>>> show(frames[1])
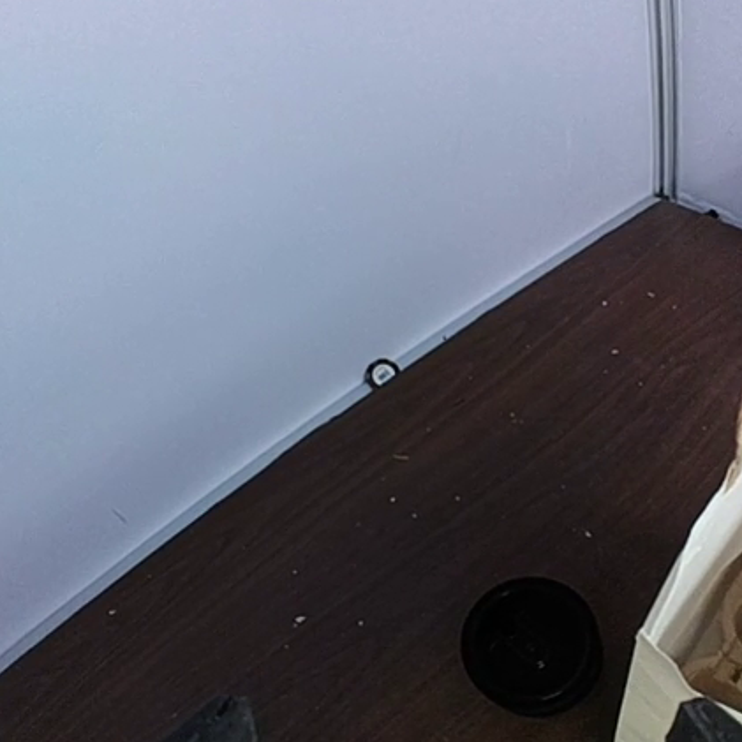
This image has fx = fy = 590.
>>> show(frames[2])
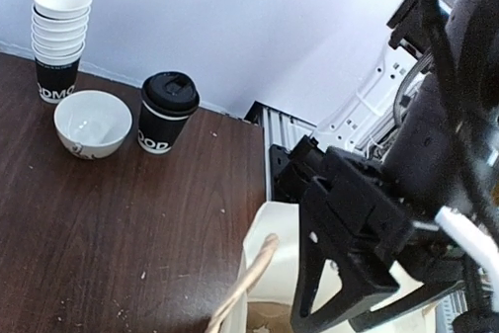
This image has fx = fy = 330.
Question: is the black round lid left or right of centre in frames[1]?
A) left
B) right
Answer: B

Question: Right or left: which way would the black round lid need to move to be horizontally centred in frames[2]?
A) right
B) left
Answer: A

